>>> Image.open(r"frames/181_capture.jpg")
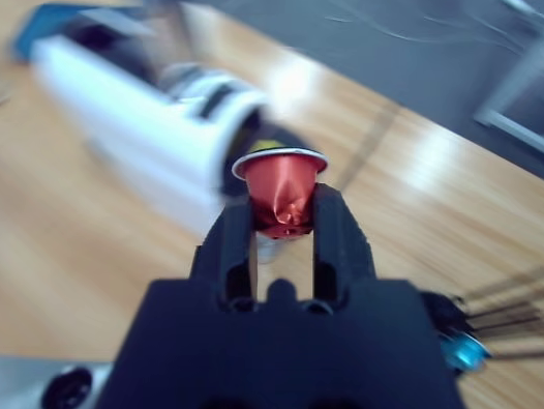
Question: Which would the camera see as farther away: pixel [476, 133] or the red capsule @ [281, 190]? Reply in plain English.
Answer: Between pixel [476, 133] and the red capsule @ [281, 190], the greater distance from the camera belongs to pixel [476, 133].

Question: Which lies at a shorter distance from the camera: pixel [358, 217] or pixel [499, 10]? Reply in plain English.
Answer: Out of pixel [358, 217] and pixel [499, 10], closest to the camera is pixel [358, 217].

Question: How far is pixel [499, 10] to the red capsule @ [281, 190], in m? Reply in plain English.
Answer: The direct distance between pixel [499, 10] and the red capsule @ [281, 190] works out to 2.95 metres.

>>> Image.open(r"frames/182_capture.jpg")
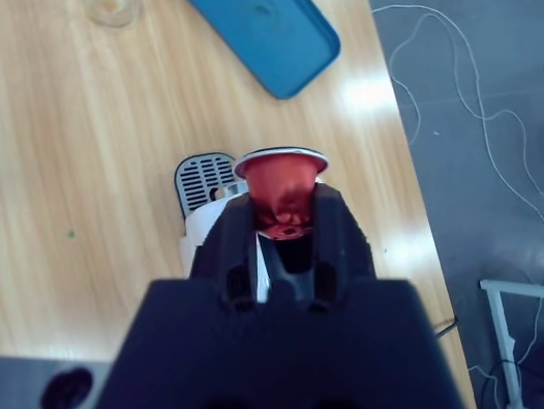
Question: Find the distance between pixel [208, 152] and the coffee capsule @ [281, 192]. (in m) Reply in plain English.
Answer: The actual distance between pixel [208, 152] and the coffee capsule @ [281, 192] is close to 0.32 metres.

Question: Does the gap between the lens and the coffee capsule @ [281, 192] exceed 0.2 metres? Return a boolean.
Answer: False

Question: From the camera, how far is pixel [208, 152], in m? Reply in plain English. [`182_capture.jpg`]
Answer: As far as I can tell, pixel [208, 152] is 0.41 metres from the camera.

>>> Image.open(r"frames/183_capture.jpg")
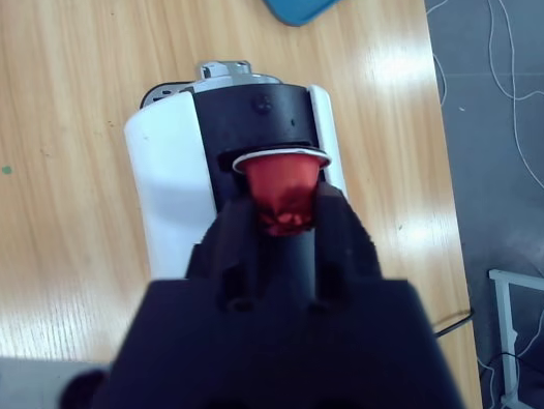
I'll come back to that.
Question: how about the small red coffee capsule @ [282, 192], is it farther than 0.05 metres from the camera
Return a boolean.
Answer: True

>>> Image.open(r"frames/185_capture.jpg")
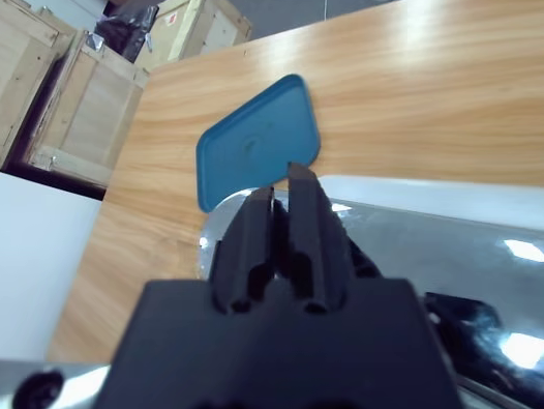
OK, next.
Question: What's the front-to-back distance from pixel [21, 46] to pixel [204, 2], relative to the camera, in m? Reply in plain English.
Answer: Pixel [204, 2] sits deeper in the scene than pixel [21, 46], by 0.27 metres.

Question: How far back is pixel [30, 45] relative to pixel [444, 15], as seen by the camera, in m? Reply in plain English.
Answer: The difference in camera distance, pixel [30, 45] minus pixel [444, 15], is 0.71 metres.

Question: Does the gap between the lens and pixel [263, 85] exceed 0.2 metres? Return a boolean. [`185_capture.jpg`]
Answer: True

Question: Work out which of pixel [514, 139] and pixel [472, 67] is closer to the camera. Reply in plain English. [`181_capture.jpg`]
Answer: Looking at pixel [514, 139] and pixel [472, 67], the camera sits closer to pixel [514, 139].

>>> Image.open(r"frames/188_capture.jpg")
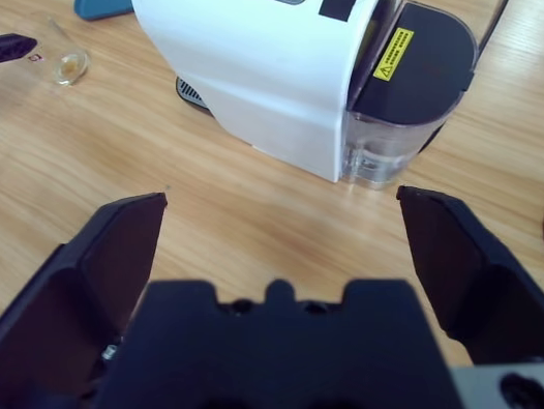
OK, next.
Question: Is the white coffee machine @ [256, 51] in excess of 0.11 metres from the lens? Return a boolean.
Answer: True

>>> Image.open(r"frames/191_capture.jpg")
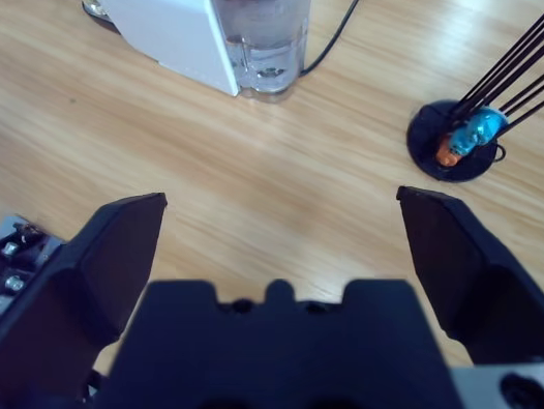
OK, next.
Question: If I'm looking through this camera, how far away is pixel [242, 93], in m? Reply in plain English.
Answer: Pixel [242, 93] sits 0.42 metres from the camera.

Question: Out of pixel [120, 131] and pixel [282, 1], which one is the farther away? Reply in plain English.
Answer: As for pixel [120, 131] and pixel [282, 1], the farther away is pixel [120, 131].

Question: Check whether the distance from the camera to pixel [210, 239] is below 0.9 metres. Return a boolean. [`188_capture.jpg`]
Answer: True

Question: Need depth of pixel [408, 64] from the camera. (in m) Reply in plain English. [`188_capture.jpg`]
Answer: Measured from the camera, pixel [408, 64] is 0.22 metres away.

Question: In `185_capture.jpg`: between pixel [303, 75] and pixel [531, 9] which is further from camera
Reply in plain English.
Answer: Of pixel [303, 75] and pixel [531, 9], the more distant from the viewpoint is pixel [303, 75].

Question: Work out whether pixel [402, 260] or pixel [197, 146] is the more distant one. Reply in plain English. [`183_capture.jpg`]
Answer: Given pixel [402, 260] and pixel [197, 146], the farther one from the lens is pixel [402, 260].

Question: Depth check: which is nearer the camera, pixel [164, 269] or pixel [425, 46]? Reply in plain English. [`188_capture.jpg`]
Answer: Of pixel [164, 269] and pixel [425, 46], the shallower in depth is pixel [425, 46].

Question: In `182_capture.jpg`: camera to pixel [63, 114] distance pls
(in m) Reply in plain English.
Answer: Relative to the camera, pixel [63, 114] sits at a depth of 0.35 metres.

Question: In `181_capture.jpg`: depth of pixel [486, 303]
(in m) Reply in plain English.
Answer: From the lens, pixel [486, 303] is about 0.41 metres away.

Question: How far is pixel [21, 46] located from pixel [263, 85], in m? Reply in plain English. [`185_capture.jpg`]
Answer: Pixel [21, 46] and pixel [263, 85] sit about 1.03 metres from each other.

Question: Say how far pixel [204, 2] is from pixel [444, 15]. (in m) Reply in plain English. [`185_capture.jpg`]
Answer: Measured in 3D, the distance from pixel [204, 2] to pixel [444, 15] is 1.24 metres.

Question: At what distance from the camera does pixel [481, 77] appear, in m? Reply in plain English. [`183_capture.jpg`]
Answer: The camera depth at pixel [481, 77] is 1.58 metres.

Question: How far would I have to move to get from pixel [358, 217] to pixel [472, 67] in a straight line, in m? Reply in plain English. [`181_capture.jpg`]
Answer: The Euclidean distance from pixel [358, 217] to pixel [472, 67] measures 1.94 metres.

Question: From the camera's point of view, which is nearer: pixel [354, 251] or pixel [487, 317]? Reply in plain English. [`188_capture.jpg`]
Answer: Pixel [354, 251] and pixel [487, 317] differ in depth, and the closer of them is pixel [487, 317].

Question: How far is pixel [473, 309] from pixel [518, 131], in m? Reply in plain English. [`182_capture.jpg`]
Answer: The estimated distance from pixel [518, 131] to pixel [473, 309] is 1.22 metres.

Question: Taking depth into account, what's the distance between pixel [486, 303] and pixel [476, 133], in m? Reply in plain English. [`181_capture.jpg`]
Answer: The distance separating pixel [486, 303] and pixel [476, 133] is roughly 1.50 metres.

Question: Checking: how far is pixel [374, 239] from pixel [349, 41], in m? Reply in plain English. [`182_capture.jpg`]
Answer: The segment joining pixel [374, 239] and pixel [349, 41] has a length of 0.33 metres.

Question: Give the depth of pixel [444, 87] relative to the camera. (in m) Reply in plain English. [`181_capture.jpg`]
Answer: Along the camera's viewing axis, pixel [444, 87] is 1.73 metres out.

